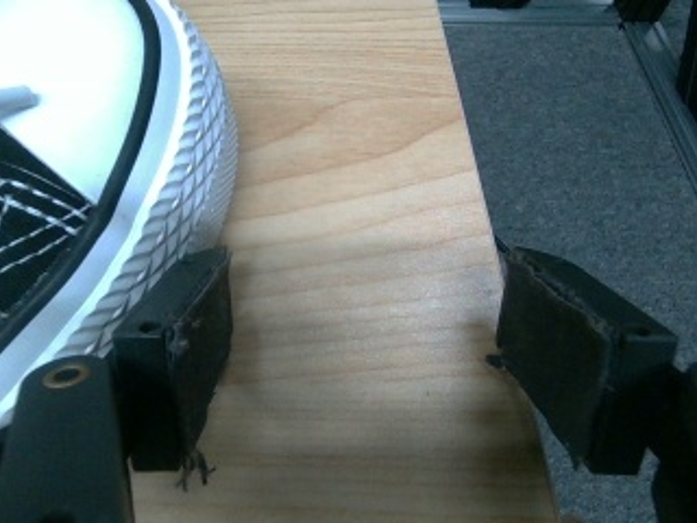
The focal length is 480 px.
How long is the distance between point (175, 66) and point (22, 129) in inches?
1.19

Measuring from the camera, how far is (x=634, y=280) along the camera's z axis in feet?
2.591

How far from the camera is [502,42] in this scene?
1.080 meters

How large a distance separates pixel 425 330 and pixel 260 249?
4.5 cm

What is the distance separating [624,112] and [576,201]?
0.896 ft

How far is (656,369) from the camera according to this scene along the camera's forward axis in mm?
66

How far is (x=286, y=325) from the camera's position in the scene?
10.8cm

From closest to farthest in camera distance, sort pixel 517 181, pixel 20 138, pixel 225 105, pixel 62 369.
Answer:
pixel 62 369 < pixel 20 138 < pixel 225 105 < pixel 517 181

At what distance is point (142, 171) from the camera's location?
82 millimetres

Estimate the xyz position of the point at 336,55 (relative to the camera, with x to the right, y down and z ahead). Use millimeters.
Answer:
(-4, -68, 155)

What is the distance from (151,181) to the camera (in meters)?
0.083

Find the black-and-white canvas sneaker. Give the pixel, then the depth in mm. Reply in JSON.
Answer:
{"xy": [22, 205], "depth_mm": 82}

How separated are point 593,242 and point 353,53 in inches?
30.76

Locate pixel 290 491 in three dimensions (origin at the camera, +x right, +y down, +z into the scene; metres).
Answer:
(-0.011, 0.045, 0.092)

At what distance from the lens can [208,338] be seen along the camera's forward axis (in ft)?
0.250

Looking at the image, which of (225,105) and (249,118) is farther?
(249,118)

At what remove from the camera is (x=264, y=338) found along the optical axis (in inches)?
4.20

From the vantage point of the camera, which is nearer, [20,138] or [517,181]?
[20,138]
